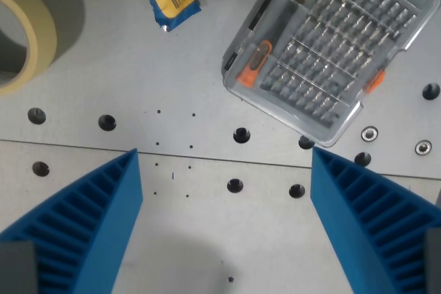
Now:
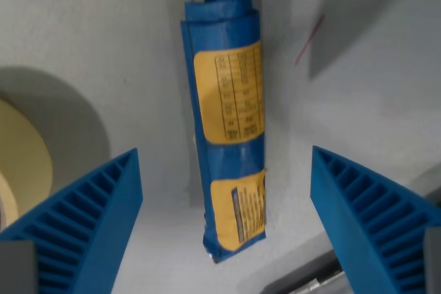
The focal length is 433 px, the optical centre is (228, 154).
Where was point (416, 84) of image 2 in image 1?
out of view
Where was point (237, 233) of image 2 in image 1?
[171, 1]
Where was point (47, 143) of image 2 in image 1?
out of view
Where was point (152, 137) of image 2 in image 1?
out of view
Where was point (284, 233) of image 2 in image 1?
[216, 5]
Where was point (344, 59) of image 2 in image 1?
out of view
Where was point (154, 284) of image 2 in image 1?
[150, 83]
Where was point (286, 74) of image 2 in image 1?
out of view
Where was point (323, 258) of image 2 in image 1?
[251, 14]
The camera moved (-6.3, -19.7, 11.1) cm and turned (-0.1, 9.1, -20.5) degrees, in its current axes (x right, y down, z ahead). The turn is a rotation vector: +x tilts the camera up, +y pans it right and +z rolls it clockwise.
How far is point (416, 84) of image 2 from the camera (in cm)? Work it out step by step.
Match in image 1: out of view, so can't triangulate
Depth ≈ 24.6 cm
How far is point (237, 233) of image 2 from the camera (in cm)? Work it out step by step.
Match in image 1: (171, 1)
Lens distortion: small
Without the rotation = (171, 1) rotated by (0.1, -9.1, 20.5) degrees = (160, -26)
Shift in y = -26 − 233 = -259 px
Pixels from centre = -26 − 154 = -180 px
Depth = (focal length × move down − pixels from centre × move ahead) ÷ shift = (433 × (-19.7) − (-180) × 11.1) ÷ (-259) = (-8530.1 − (-1998)) ÷ (-259) = -6532.1 ÷ (-259) = 25.2 cm
